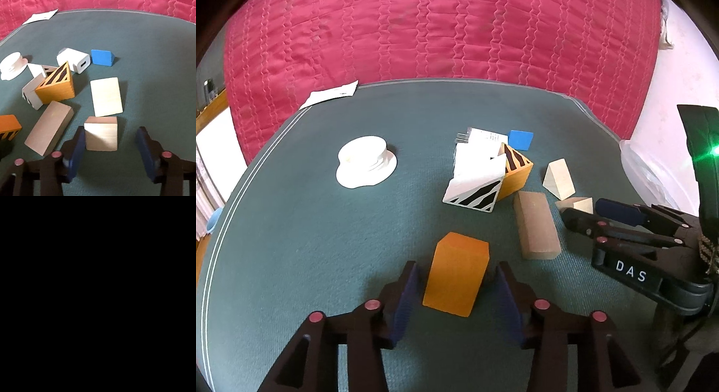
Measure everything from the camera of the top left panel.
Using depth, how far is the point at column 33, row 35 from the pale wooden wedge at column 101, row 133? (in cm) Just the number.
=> 35.1
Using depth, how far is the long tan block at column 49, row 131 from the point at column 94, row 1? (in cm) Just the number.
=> 51.3
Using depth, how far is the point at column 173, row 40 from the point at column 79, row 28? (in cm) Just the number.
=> 23.1
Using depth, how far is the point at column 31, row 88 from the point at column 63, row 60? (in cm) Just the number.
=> 7.0
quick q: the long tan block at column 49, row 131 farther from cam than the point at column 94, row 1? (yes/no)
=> no
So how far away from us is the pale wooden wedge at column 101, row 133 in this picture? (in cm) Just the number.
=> 11.2
